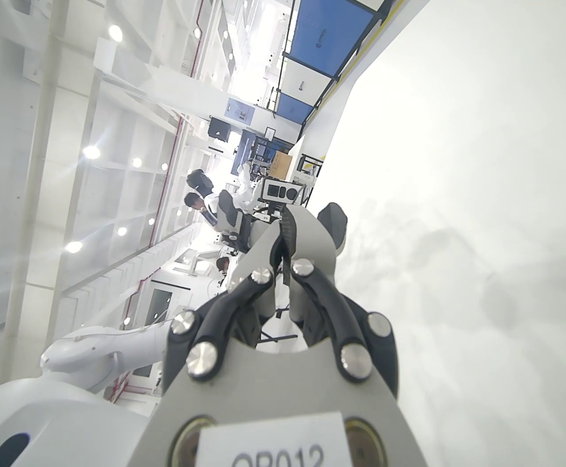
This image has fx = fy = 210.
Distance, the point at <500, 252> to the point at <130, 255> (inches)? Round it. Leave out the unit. 239
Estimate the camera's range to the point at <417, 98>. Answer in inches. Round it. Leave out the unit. 11
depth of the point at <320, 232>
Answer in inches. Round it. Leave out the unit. 4
